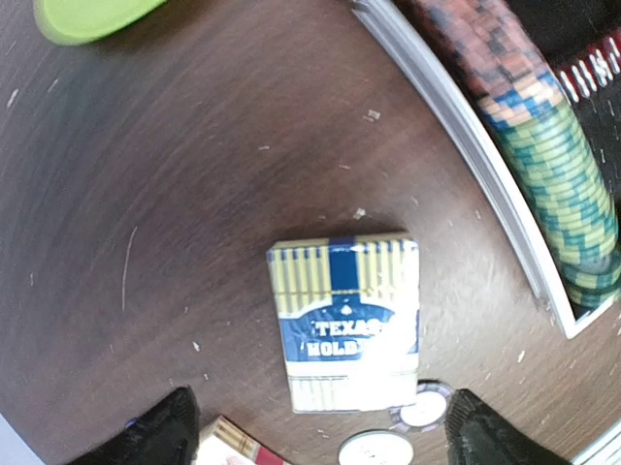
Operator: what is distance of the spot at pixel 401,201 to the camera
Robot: I'd estimate 6 inches.
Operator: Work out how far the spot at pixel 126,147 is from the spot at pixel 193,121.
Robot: It comes to 2 inches.
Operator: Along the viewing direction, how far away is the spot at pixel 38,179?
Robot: 7 inches.
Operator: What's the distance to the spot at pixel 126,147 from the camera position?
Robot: Approximately 6 inches.
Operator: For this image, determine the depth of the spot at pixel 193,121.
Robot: I'd estimate 6 inches.
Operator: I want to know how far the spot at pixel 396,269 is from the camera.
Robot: Close to 5 inches.
